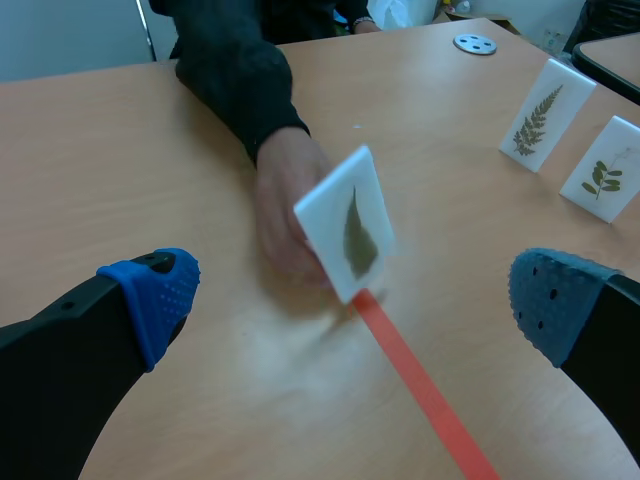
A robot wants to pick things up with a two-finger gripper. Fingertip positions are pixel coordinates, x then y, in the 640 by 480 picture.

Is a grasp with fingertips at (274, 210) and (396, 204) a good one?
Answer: Yes

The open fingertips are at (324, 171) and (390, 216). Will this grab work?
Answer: Yes

